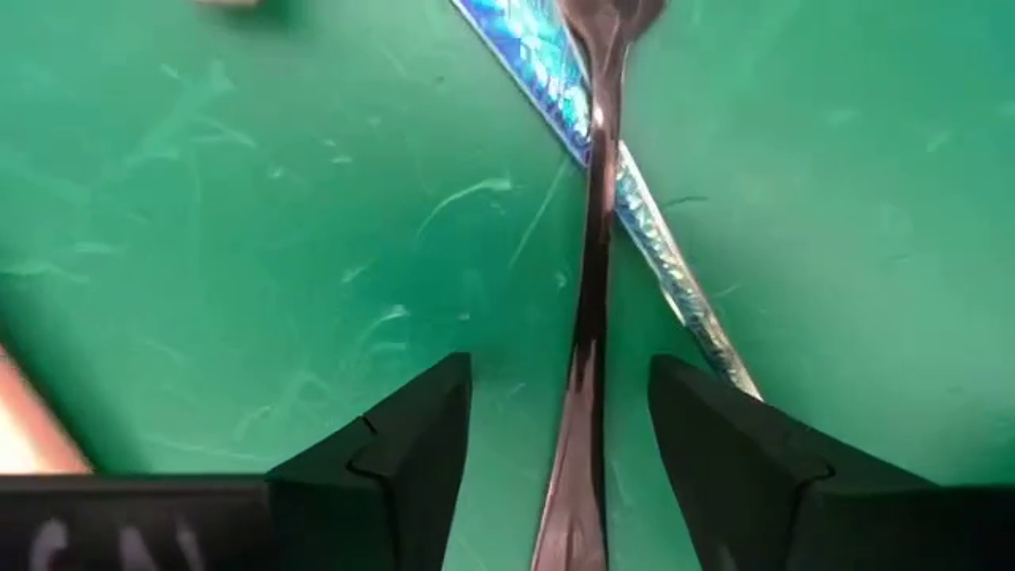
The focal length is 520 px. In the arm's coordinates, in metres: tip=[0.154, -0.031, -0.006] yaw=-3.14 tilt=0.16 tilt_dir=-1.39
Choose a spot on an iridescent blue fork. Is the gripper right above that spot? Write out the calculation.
Iridescent blue fork: at (540, 65)
Where the gripper would land: (558, 365)
Offset right in the image ≈ -0.005 m
Offset up in the image ≈ 0.063 m
Image right, in the arm's axes = (cos(yaw), sin(yaw)) = (cos(-3.14), sin(-3.14)) = (-1.000, -0.002)
Image up, in the arm's axes = (-sin(yaw), cos(yaw)) = (0.002, -1.000)
Move = offset right · image right + offset up · image up = -0.005 · (-1.000, -0.002) + 0.063 · (0.002, -1.000) = (0.005, -0.063) m
Goal = tip + move = (0.154, -0.031) + (0.005, -0.063) = (0.159, -0.094) m
Distance to move = √(0.005² + (-0.063)²) = 0.063 m
Lined up (within 0.02 m)? 0.063 ≥ 0.02, so no
